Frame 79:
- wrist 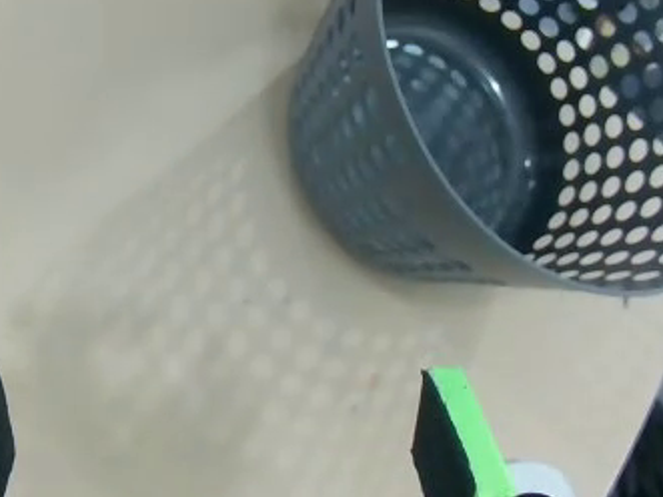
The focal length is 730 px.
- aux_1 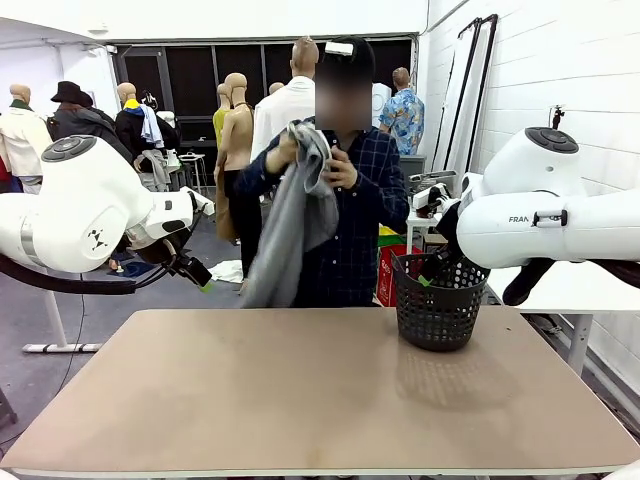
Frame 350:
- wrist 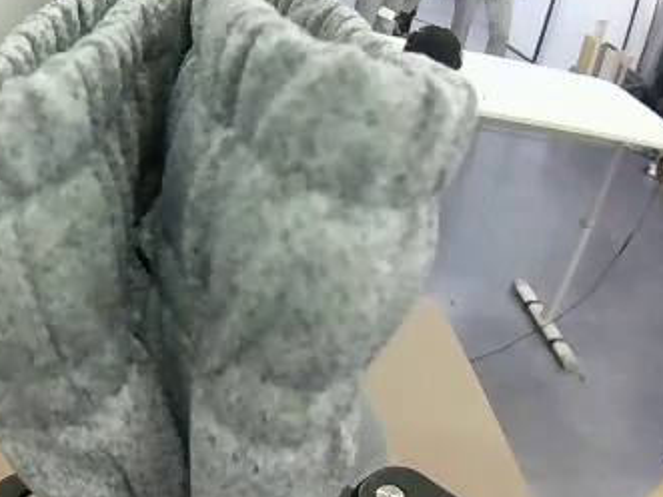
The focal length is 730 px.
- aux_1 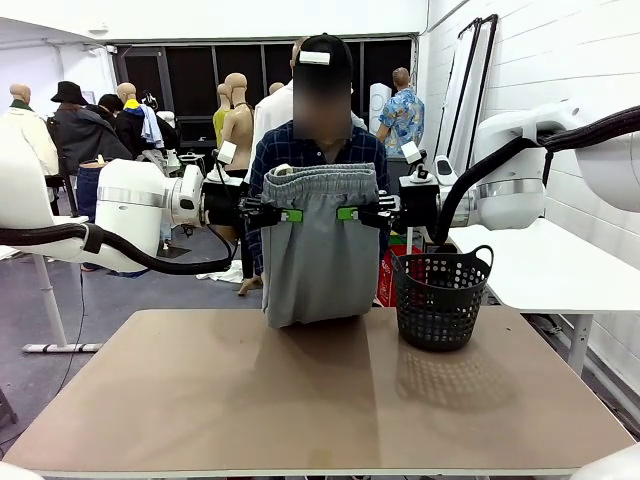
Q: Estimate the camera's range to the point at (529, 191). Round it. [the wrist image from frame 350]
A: Its depth is about 362 cm.
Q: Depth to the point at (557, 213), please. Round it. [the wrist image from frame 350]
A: The camera is 346 cm from the point at (557, 213).
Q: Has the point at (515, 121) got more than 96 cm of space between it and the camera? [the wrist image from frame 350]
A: Yep.
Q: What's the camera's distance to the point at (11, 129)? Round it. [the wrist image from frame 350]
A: Maybe 7 cm.
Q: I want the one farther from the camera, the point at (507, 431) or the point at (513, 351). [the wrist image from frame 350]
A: The point at (513, 351), by depth.
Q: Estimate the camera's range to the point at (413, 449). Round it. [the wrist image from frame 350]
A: That's 74 cm.
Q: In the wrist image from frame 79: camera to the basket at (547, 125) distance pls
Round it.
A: That's 52 cm.
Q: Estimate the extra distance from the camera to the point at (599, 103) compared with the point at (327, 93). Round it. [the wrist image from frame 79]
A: It's 10 cm farther away.
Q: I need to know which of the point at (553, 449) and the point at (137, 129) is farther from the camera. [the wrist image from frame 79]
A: The more distant is the point at (553, 449).
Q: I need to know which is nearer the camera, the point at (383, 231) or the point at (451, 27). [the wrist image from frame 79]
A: The point at (383, 231) is in front.
